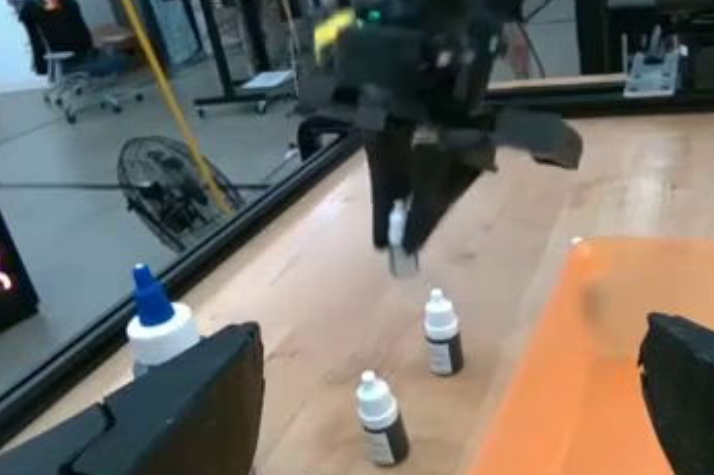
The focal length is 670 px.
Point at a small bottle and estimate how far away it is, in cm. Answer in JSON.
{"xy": [377, 406], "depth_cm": 30.0}
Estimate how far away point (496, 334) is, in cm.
39.1
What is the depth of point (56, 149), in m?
4.45
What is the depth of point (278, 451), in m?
0.33
